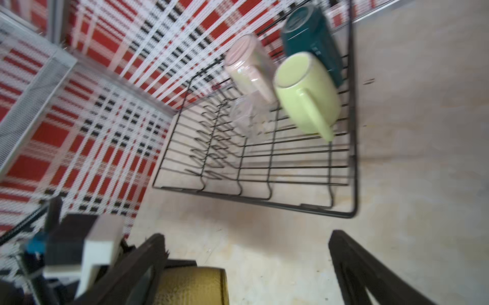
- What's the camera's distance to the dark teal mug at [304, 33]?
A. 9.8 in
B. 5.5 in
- A
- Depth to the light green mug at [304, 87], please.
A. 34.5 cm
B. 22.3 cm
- B
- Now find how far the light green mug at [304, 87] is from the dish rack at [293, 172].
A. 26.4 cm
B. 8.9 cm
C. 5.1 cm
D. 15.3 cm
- D
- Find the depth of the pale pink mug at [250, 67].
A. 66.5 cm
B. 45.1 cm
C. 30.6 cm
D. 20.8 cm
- C
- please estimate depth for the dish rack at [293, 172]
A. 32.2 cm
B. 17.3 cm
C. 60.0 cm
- A
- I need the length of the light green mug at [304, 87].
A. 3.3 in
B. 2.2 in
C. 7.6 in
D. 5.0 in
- D
